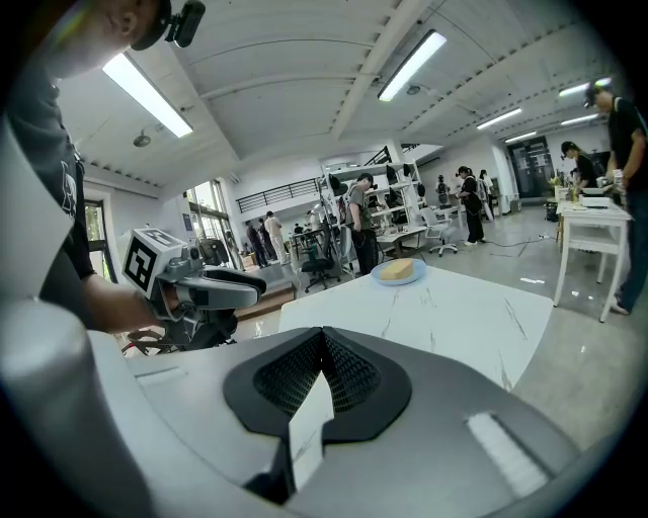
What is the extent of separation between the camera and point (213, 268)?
0.218 meters

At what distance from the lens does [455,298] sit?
1.221 ft

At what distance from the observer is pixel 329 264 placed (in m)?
2.682

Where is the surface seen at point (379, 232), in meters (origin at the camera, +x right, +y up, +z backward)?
(0.950, 0.358, -2.609)

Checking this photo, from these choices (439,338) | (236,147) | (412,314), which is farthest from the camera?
(236,147)

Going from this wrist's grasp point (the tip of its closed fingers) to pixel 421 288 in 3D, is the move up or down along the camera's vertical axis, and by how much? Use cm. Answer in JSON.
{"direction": "down", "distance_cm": 8.0}

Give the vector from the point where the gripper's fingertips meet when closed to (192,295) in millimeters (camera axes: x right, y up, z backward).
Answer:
(-146, 2, -34)

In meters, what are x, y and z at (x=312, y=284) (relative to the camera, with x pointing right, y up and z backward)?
(-0.248, -0.612, -2.826)

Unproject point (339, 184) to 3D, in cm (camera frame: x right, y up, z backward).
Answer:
(22.3, 107.2, -229.4)

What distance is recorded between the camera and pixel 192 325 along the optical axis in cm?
15.9

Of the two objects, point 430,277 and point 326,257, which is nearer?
point 430,277

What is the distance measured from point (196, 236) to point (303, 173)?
383.5cm

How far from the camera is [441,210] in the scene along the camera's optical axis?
8.649ft

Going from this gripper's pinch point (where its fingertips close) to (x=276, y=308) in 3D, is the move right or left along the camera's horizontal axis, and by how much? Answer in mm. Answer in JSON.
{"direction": "left", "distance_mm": 771}

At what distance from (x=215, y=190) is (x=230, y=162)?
10.724 feet

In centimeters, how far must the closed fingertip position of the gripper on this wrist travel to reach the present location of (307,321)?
46.3

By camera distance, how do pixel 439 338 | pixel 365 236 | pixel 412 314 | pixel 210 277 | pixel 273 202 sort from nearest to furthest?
pixel 210 277 < pixel 439 338 < pixel 412 314 < pixel 365 236 < pixel 273 202

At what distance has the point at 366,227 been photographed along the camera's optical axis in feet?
6.108

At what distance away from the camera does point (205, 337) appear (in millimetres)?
1062

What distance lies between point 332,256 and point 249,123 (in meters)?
2.589

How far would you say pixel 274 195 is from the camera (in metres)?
4.669

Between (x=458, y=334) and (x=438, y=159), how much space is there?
21.310ft

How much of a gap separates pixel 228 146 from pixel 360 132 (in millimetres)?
2663

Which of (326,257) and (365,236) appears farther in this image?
(326,257)

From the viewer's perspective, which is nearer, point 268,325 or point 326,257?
point 268,325

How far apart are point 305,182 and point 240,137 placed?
117.95 inches

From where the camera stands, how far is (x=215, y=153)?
2.067 m
